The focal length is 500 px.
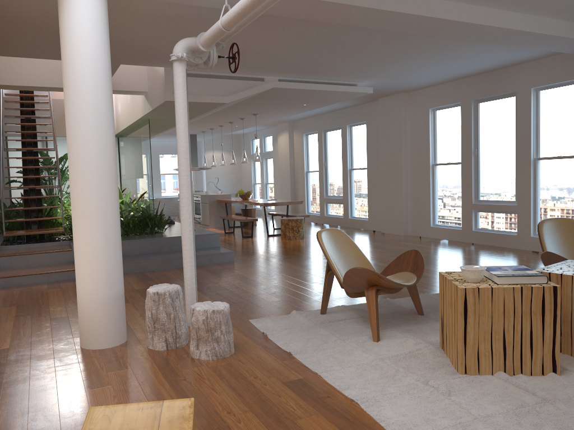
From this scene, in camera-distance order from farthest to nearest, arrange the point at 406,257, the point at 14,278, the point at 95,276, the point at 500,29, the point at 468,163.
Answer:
the point at 468,163 > the point at 14,278 > the point at 500,29 > the point at 406,257 > the point at 95,276

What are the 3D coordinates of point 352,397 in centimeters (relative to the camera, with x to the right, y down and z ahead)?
(35, 96, 261)

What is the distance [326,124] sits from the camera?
12061mm

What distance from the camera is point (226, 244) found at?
904 centimetres

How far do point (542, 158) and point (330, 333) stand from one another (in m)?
5.03

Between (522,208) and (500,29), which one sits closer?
(500,29)

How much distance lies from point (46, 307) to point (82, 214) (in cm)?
187

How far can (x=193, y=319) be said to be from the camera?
3278 mm

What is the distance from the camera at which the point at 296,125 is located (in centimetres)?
1342

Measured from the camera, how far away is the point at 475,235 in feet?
26.7

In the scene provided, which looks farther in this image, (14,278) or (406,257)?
(14,278)

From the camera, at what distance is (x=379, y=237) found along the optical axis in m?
9.44

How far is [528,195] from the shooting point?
721cm

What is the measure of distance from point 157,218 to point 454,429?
6.86m

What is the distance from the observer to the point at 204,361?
323 centimetres

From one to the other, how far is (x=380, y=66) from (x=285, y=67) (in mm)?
1372

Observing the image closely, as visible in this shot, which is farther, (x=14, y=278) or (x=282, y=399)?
(x=14, y=278)

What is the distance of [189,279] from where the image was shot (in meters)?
3.98

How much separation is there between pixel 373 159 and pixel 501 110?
3.22 meters

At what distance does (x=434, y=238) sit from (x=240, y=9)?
674 cm

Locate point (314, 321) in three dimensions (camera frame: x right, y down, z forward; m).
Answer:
(0.22, 0.85, 3.99)

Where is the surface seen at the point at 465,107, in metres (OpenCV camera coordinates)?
(2.93, -1.77, 8.16)

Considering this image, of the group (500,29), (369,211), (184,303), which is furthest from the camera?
(369,211)
